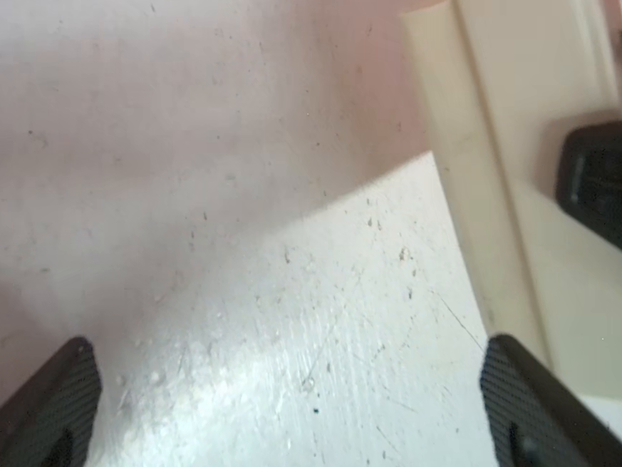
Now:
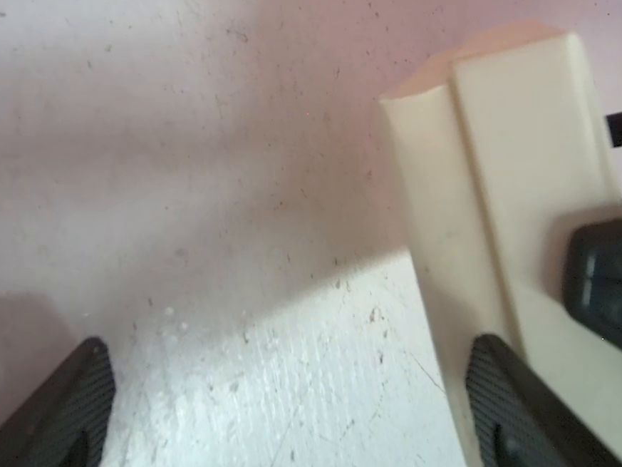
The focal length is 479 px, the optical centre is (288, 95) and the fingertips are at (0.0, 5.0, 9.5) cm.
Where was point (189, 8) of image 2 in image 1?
out of view
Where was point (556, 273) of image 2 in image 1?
[551, 172]
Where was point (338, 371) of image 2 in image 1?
[368, 298]
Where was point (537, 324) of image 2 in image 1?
[535, 220]
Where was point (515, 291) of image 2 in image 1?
[515, 190]
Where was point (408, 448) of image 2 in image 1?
[435, 379]
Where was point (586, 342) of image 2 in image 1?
[578, 236]
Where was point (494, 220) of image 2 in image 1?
[495, 124]
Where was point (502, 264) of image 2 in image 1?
[504, 166]
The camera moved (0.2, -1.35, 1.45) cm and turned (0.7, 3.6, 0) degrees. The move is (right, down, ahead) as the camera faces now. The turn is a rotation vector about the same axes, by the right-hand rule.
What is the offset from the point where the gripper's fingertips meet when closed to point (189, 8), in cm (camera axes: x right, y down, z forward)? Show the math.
Match in image 1: out of view, so can't triangulate
Depth ≈ 13.1 cm
Right of the camera ≈ -2.7 cm
Down from the camera ≈ -2.2 cm
From the fingertips = (right, down, depth) − fingertips = (-2.7, -2.2, 13.1) − (0.0, 5.0, 9.5) = (-2.7, -7.2, 3.6) cm
Between the fingers? no
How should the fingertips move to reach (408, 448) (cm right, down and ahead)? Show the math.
Match in image 1: (435, 379)
Lens distortion: small
Without the rotation = (435, 379) rotated by (-0.7, -3.6, 0) degrees = (404, 382)
Shift in y = 382 − 448 = -66 px
Pixels from centre = 382 − 95 = 287 px
Depth = (focal length × move down − pixels from centre × move ahead) / shift = (479 × (-1.35) − 287 × 1.45) / (-66) = (-646.65 − 416.15) / (-66) = -1062.8 / (-66) = 16.1 cm
Right of the camera ≈ 4.0 cm
Down from the camera ≈ 11.1 cm
From the fingertips = (right, down, depth) − fingertips = (4.0, 11.1, 16.1) − (0.0, 5.0, 9.5) = (4.0, 6.1, 6.6) cm
Between the fingers? no
